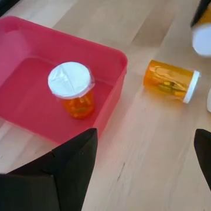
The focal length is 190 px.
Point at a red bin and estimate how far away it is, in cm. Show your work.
Pixel: (9, 47)
Edges: (16, 124), (47, 28)
Apparent size = sqrt((47 - 16)**2 + (124 - 28)**2) = 101 px
Physical size ~ 13.2 cm
Depth = focal length * physical size / apparent size = 190 * 13.2 / 101 = 24.8 cm
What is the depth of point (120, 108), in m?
0.267
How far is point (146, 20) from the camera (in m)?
0.351
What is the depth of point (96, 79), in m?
0.283
